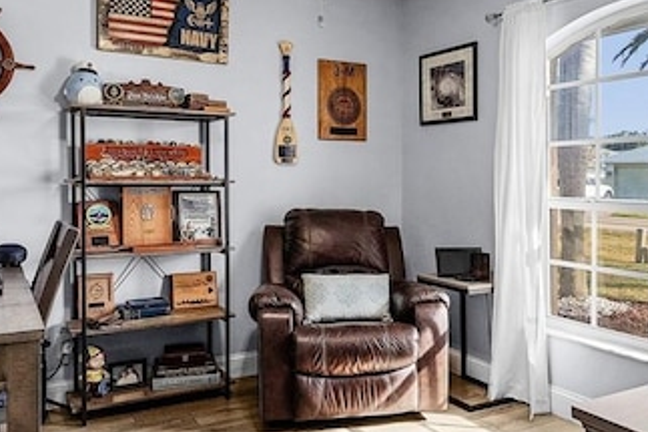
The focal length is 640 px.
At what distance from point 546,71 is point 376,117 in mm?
1441

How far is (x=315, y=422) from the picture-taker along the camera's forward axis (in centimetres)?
329

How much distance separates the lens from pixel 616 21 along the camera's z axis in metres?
3.01

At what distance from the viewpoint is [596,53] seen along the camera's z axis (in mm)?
3147

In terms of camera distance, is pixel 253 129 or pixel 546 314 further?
pixel 253 129

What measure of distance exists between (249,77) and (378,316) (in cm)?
170

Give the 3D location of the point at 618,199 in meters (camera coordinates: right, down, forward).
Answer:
(1.48, -0.08, 3.06)

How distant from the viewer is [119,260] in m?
3.78

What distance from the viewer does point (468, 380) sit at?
3911 mm

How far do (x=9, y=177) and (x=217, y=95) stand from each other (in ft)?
3.97

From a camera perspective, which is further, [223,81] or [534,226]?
[223,81]

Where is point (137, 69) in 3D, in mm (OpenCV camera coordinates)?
(-1067, -857, 3755)

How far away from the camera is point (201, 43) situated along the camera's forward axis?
12.7 feet

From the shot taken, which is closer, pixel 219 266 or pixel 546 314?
pixel 546 314

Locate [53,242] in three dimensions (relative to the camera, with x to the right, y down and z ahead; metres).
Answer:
(-1.22, 0.11, 3.06)

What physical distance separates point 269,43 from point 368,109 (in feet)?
2.69

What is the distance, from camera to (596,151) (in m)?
3.18

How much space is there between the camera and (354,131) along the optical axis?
172 inches

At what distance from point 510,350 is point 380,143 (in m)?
1.72

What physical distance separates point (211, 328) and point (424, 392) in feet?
4.48

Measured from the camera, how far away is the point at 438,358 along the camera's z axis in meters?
3.36
